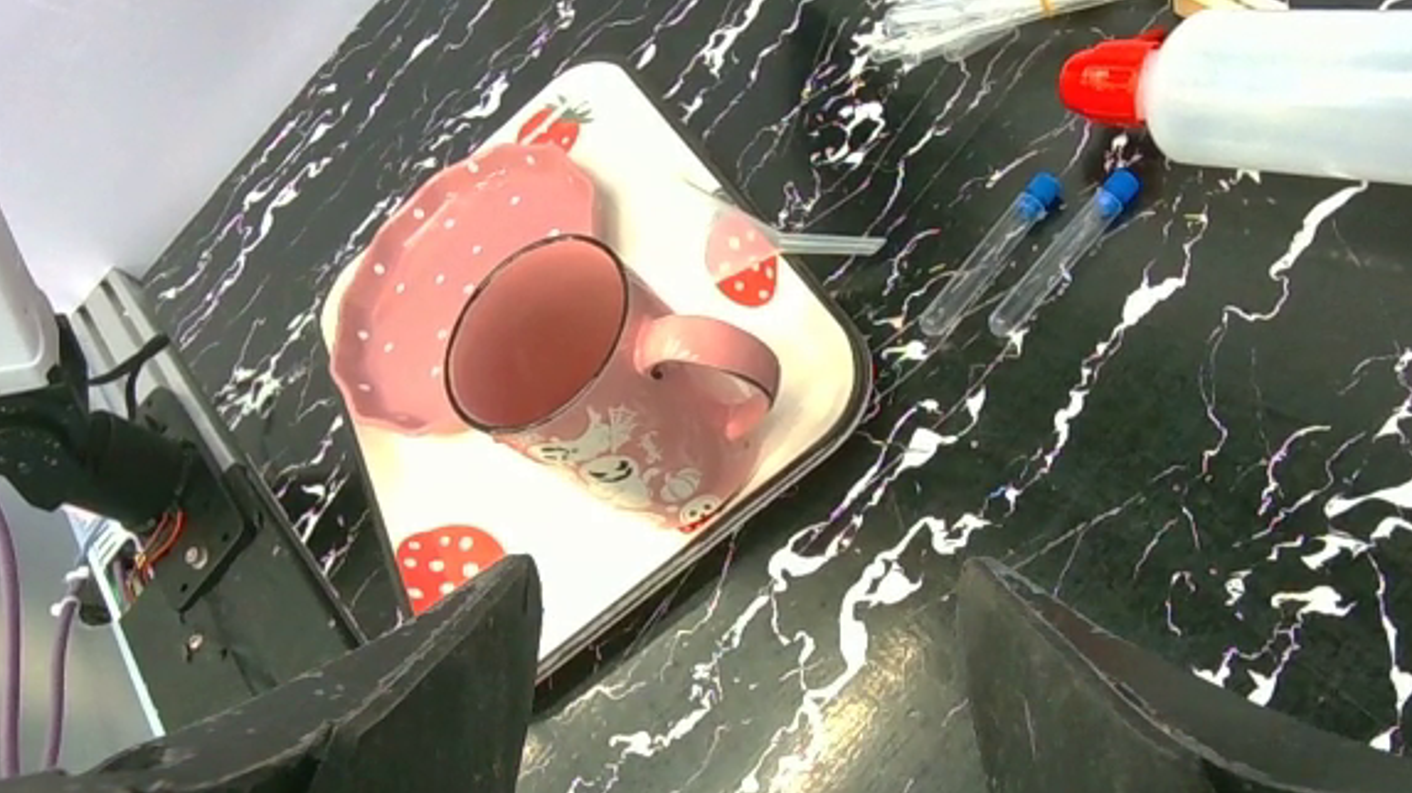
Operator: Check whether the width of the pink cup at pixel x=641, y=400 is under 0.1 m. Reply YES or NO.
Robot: YES
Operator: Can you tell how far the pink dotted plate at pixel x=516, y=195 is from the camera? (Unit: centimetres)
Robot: The pink dotted plate at pixel x=516, y=195 sits about 59.0 cm away.
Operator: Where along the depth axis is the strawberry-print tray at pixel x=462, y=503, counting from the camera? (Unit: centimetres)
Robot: Maybe 51.7 cm.
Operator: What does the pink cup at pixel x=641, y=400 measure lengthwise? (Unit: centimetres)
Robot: Maybe 13.7 cm.
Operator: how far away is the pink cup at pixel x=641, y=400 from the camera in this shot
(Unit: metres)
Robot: The depth is 0.364 m.
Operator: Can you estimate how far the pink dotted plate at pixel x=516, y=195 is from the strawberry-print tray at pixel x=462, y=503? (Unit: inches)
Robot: approx 7.8 in
